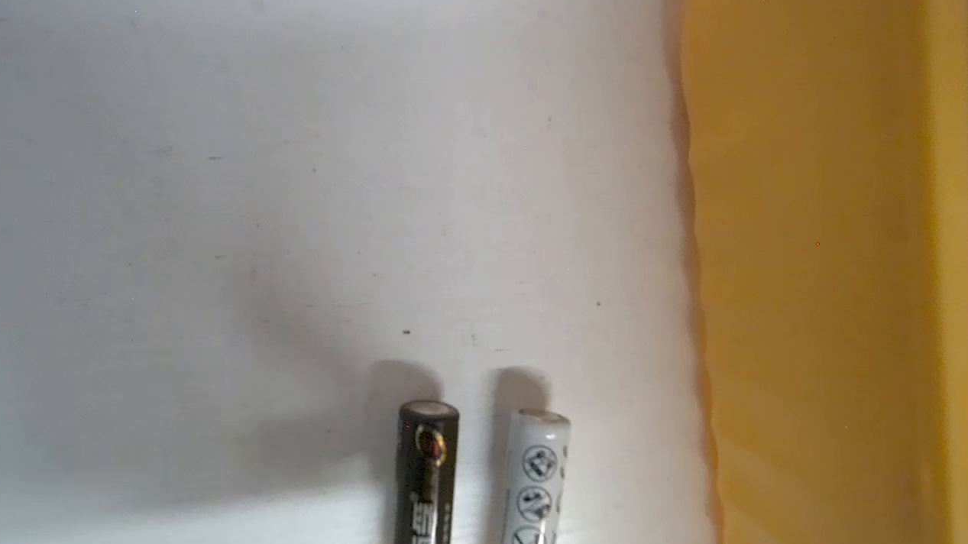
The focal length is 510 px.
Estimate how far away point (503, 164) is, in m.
0.120
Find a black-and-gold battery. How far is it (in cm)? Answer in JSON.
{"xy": [420, 534], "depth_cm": 11.4}
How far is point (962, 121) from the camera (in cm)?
6.3
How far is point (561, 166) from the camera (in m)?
0.122
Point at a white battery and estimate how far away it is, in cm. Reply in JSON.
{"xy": [535, 493], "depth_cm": 11.7}
